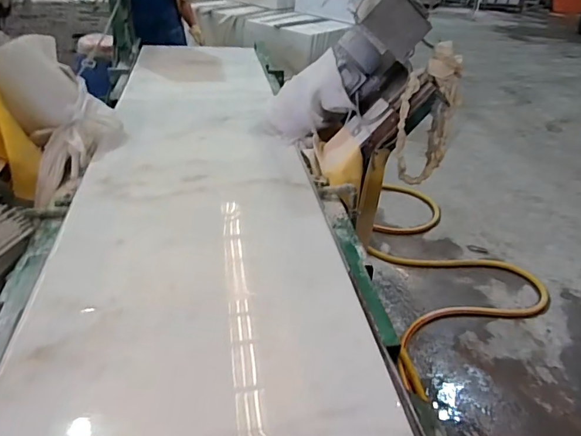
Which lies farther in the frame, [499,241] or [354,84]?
[499,241]

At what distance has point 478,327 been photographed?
1.831 metres

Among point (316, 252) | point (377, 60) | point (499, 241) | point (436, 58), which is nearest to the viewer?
point (316, 252)

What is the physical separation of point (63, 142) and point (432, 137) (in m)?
1.123

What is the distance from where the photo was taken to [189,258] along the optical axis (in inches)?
39.84

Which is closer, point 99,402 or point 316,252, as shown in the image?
point 99,402

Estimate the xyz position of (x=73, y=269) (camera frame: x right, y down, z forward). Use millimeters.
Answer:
(-415, 98, 951)

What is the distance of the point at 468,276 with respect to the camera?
2.132 meters

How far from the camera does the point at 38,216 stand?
4.047 feet

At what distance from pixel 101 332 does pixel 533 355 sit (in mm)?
1599

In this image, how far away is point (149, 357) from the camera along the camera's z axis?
0.795 metres

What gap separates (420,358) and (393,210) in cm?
98.7

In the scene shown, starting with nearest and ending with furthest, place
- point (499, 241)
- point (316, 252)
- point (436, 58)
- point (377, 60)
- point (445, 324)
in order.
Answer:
1. point (316, 252)
2. point (436, 58)
3. point (377, 60)
4. point (445, 324)
5. point (499, 241)

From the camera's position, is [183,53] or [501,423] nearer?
[501,423]

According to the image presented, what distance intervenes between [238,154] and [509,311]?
132.3cm

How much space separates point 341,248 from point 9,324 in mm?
632

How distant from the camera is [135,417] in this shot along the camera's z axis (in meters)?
0.692

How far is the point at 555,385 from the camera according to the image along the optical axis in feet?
5.289

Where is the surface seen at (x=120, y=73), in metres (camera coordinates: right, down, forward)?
(-0.750, -0.653, 2.151)

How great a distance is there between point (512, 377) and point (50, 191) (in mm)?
1690

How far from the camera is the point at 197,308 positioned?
2.909 feet

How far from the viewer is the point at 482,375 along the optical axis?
1678mm

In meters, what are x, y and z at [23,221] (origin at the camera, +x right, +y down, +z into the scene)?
(-0.639, 0.007, 1.199)
